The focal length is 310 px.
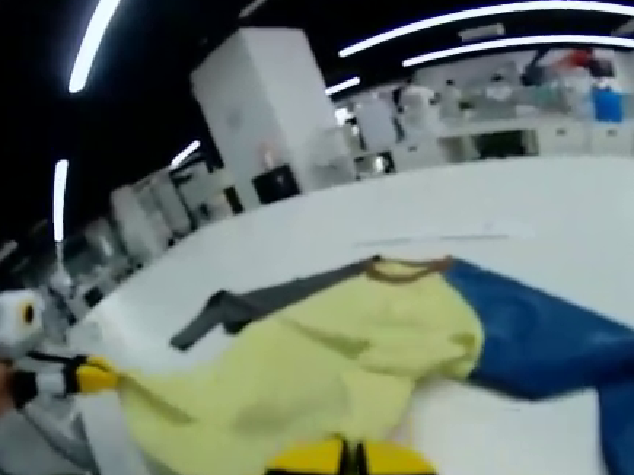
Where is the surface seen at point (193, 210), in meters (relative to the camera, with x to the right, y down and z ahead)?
(-2.678, -0.668, 6.288)

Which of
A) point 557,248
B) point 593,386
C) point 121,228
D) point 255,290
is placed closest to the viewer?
point 593,386

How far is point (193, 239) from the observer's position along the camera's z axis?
5.416 ft

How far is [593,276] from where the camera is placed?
0.800ft

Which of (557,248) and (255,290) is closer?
(557,248)

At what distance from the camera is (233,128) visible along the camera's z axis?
10.154 feet

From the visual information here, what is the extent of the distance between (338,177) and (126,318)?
2.70m

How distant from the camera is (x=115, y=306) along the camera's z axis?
1.05 metres

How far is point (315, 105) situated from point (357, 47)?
223.2 centimetres

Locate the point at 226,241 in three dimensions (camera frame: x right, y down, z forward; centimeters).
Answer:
(-35.1, 0.6, 116.0)

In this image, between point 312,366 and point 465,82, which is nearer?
point 312,366

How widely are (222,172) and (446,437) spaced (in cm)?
363.3

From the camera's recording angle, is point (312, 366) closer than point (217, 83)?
Yes

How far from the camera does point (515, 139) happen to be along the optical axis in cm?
254.2

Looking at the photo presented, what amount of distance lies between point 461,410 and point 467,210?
1.479 ft

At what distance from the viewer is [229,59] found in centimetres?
271.9

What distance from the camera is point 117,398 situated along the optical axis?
0.39 metres

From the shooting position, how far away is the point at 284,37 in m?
2.91

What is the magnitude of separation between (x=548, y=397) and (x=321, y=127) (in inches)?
131.32

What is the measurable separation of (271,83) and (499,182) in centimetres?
268.7

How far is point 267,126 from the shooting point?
2873mm

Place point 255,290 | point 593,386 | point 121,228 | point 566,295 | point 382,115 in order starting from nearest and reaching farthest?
point 593,386 → point 566,295 → point 255,290 → point 382,115 → point 121,228

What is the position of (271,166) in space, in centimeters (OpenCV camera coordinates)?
(-44.7, -70.6, 296.0)
